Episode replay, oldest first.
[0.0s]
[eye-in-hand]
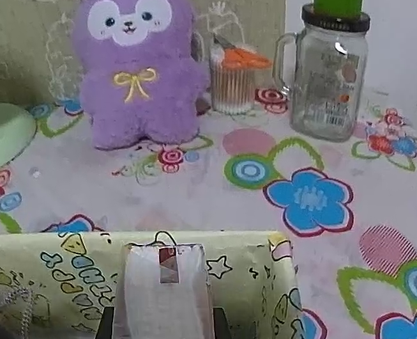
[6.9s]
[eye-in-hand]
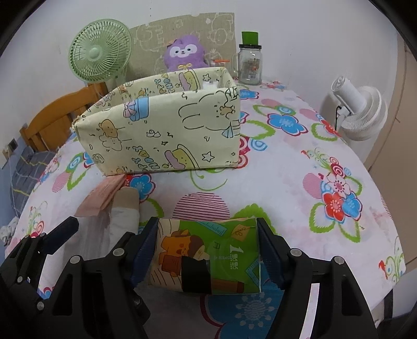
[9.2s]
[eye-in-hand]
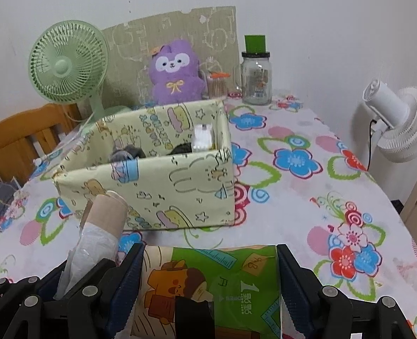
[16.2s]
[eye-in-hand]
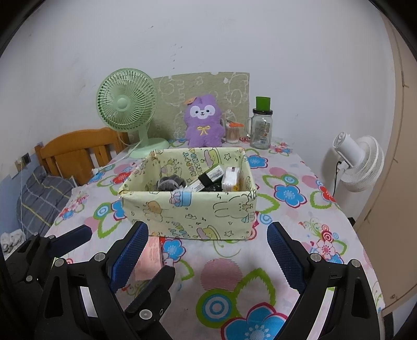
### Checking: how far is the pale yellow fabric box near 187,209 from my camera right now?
20.7 cm

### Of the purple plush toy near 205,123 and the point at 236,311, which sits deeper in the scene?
the purple plush toy near 205,123

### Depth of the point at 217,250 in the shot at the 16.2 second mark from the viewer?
23.3 cm

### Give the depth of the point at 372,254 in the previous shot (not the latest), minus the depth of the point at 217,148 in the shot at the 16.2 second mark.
-14.2 cm

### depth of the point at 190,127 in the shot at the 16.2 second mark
55.6 cm

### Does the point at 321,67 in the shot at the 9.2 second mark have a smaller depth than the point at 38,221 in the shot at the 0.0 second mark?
no

